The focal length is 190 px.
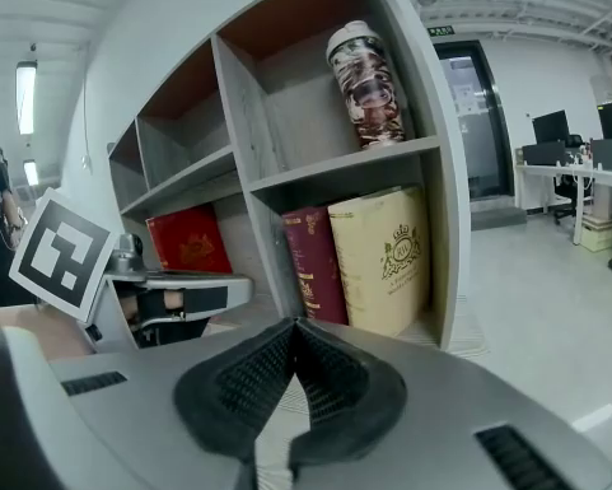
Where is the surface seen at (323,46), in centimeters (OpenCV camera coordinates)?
(3.5, -35.3, 24.0)

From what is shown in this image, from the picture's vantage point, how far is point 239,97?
23.8cm

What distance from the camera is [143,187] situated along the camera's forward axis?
55.8cm

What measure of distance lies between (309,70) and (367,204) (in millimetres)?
286

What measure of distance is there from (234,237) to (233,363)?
461 mm

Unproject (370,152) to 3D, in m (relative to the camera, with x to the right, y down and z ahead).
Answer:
(0.069, -0.096, 0.181)

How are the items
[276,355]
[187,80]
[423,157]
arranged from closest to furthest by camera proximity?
[276,355] < [423,157] < [187,80]

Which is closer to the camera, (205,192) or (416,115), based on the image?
(416,115)

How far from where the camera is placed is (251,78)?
0.262 meters

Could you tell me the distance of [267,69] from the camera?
11.39 inches

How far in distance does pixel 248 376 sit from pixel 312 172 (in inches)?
7.95

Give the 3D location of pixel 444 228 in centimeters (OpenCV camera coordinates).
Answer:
(16.1, -1.6, 19.6)

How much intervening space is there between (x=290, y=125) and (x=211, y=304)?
33.1cm

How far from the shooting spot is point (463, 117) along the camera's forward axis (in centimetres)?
192.1

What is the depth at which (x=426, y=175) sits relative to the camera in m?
0.238

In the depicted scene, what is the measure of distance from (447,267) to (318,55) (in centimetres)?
40.0

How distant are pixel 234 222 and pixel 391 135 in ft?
1.320

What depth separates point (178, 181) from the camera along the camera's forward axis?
33.1cm

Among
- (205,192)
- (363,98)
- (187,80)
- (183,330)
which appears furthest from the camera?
(205,192)

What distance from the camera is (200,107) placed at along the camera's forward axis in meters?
0.375

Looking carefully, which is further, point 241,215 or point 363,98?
point 241,215

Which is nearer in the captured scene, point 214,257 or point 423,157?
point 423,157

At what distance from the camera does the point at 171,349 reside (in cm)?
6.9
